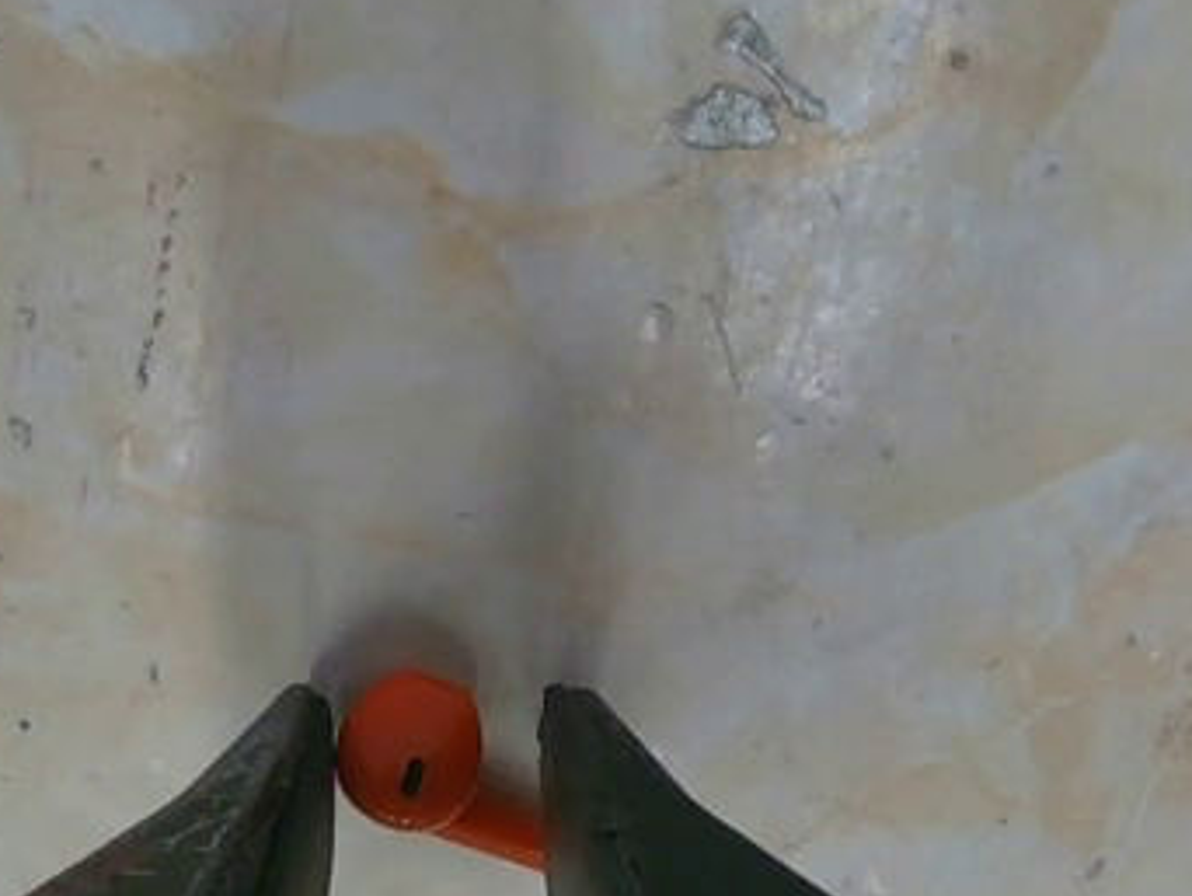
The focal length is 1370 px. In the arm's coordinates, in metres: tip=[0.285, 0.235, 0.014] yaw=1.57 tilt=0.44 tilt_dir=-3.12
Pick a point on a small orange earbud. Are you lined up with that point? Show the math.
Small orange earbud: pixel (413, 740)
Going straight down, the gripper lands at: (443, 709)
Offset right in the image ≈ -0.004 m
Offset up in the image ≈ -0.001 m
Image right, in the arm's axes = (cos(yaw), sin(yaw)) = (cos(1.57), sin(1.57)) = (0.001, 1.000)
Image up, in the arm's axes = (-sin(yaw), cos(yaw)) = (-1.000, 0.001)
Move = offset right × image right + offset up × image up = -0.004 × (0.001, 1.000) + (-0.001) × (-1.000, 0.001) = (0.001, -0.004) m
New position = tip + move = (0.285, 0.235) + (0.001, -0.004) = (0.286, 0.231) m
Length of the move = √(0.001² + (-0.004)²) = 0.004 m
Lined up (within 0.02 m)? 0.004 < 0.02, so yes
